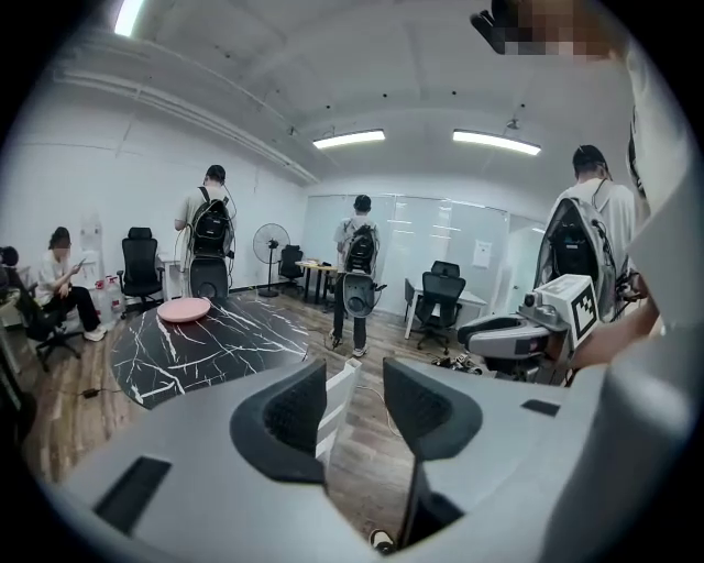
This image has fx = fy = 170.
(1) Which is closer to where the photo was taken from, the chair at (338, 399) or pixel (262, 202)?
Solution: The chair at (338, 399).
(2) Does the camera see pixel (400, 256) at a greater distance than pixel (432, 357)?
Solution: Yes.
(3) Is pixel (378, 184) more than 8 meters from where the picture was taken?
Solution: No.
